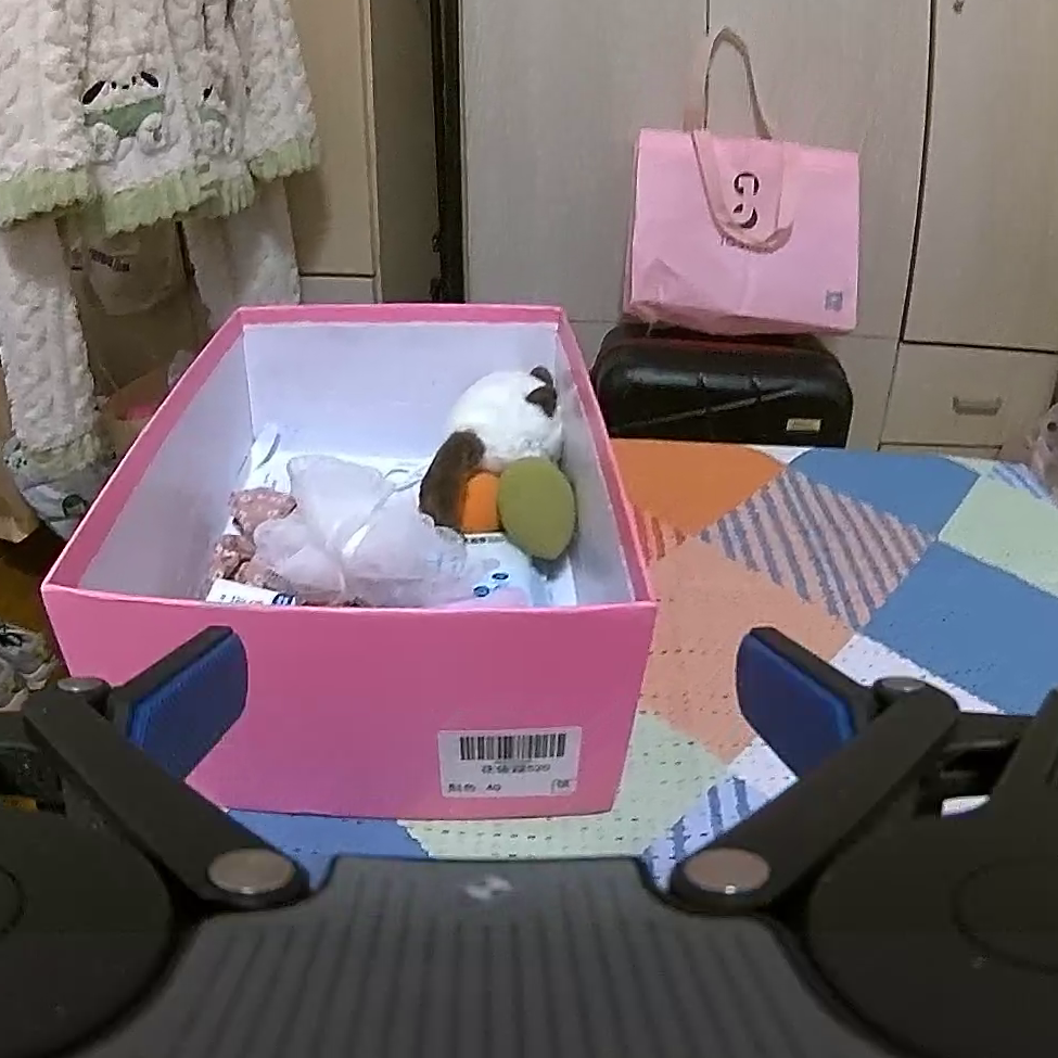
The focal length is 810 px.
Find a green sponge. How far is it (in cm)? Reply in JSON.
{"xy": [537, 505], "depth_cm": 41.4}
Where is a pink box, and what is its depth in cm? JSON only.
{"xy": [362, 710], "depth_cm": 25.8}
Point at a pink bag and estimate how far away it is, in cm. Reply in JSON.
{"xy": [742, 230], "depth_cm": 101.4}
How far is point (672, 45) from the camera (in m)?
1.011
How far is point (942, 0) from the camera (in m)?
0.912
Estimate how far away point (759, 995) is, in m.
0.044
